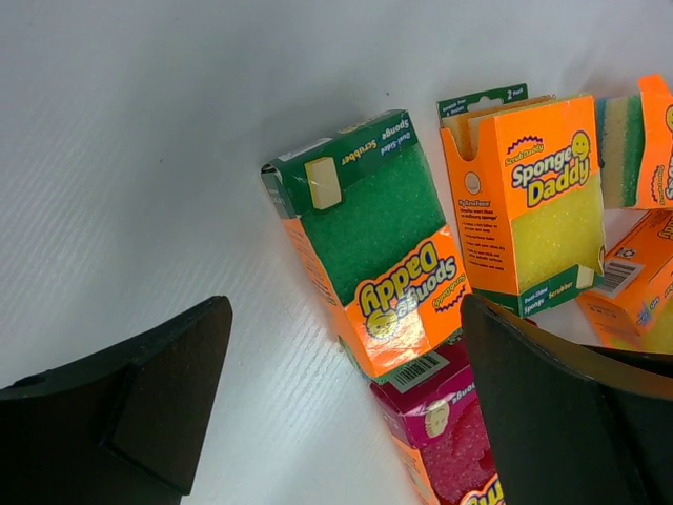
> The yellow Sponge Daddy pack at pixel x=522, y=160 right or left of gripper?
right
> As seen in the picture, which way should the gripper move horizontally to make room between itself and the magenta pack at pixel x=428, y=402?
left
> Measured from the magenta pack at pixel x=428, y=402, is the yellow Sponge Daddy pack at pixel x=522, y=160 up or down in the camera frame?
up
